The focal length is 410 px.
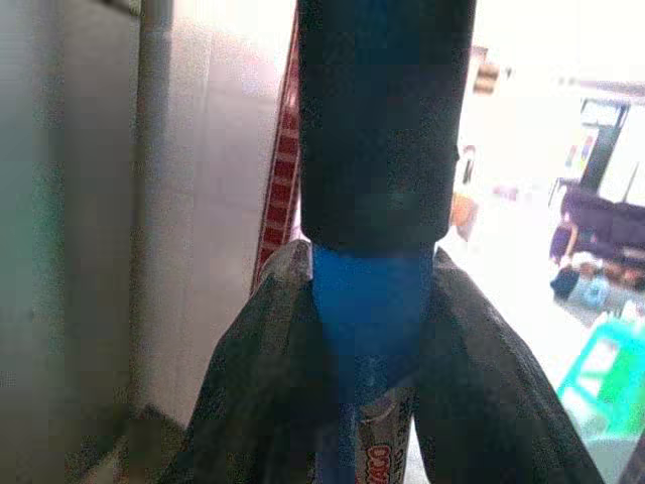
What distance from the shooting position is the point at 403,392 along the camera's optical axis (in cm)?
7.1

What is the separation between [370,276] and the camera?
6.3 cm

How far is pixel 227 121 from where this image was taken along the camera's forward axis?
86.4 centimetres

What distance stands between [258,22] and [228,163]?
0.281m

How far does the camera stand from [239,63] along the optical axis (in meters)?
0.828

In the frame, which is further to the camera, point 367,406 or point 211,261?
point 211,261

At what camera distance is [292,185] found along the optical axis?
0.830 meters

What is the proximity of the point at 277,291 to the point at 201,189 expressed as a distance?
2.919ft

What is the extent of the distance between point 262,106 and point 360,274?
0.825 metres

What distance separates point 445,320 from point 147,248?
1018 mm

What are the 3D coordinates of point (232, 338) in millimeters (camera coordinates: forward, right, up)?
(67, -15, -16)

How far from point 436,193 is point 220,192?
2.876 ft

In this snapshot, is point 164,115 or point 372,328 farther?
point 164,115

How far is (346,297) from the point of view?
6.6cm

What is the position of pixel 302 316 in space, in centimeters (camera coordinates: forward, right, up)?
(6.8, -0.3, -1.3)

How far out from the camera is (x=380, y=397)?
71 millimetres

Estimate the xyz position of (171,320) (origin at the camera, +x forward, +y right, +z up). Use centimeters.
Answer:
(101.4, -37.3, -20.5)

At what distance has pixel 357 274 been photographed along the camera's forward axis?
0.063 m

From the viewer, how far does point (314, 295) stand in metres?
0.071

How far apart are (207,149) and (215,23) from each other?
25.0 cm

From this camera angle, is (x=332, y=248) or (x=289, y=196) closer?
(x=332, y=248)
